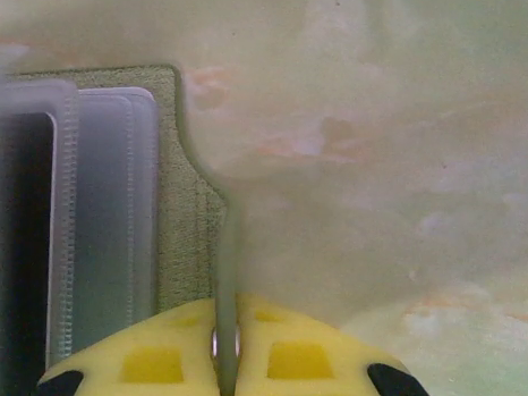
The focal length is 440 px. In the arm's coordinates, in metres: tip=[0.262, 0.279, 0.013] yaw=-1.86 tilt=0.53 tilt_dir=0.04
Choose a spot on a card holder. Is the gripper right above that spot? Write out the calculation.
Card holder: at (188, 215)
Spot straight below the gripper: (227, 314)
Offset right in the image: about -0.008 m
Offset up in the image: about 0.022 m
Image right, in the arm's axes = (cos(yaw), sin(yaw)) = (cos(-1.86), sin(-1.86)) = (-0.285, -0.958)
Image up, in the arm's axes = (-sin(yaw), cos(yaw)) = (0.958, -0.285)
Move = offset right * image right + offset up * image up = -0.008 * (-0.285, -0.958) + 0.022 * (0.958, -0.285) = (0.023, 0.001) m
Target = tip + move = (0.262, 0.279) + (0.023, 0.001) = (0.285, 0.280) m
Length of the move = sqrt(0.023^2 + 0.001^2) = 0.023 m
Lined up (within 0.02 m)? 0.023 >= 0.02, so no
